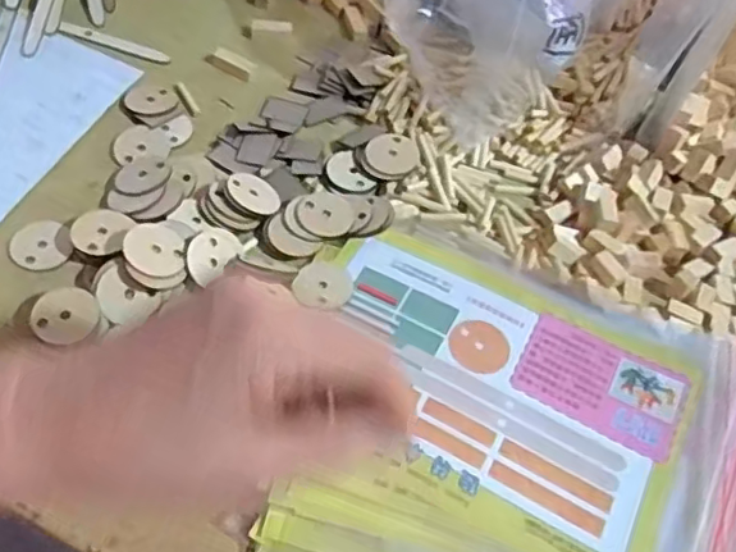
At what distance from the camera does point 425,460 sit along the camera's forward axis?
0.37m

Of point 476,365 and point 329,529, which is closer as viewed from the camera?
point 329,529

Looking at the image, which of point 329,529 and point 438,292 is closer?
point 329,529

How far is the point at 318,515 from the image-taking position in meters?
0.35

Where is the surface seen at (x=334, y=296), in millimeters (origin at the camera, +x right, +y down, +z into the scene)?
(-19, 12, 418)

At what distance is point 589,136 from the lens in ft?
1.67

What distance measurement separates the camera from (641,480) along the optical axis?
0.37 m

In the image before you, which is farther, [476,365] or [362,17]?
[362,17]

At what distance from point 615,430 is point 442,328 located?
0.344 feet

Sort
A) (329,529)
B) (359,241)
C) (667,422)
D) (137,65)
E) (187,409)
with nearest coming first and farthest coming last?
(187,409) < (329,529) < (667,422) < (359,241) < (137,65)

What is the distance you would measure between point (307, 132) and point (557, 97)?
0.577 ft

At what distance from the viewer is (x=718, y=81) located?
528 mm

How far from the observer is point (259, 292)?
0.769ft

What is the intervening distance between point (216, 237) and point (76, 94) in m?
0.17

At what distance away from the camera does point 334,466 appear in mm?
253

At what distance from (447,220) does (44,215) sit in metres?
0.25

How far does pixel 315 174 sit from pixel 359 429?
9.94 inches

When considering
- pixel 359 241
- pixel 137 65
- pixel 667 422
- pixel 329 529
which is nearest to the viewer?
pixel 329 529

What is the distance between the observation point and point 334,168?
47.6cm

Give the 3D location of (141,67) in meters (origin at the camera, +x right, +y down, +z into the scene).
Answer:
(-0.159, -0.146, 0.504)

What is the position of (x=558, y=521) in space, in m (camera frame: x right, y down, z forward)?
(0.093, 0.120, 0.360)

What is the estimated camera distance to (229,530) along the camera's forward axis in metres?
0.35

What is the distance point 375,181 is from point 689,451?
9.42 inches
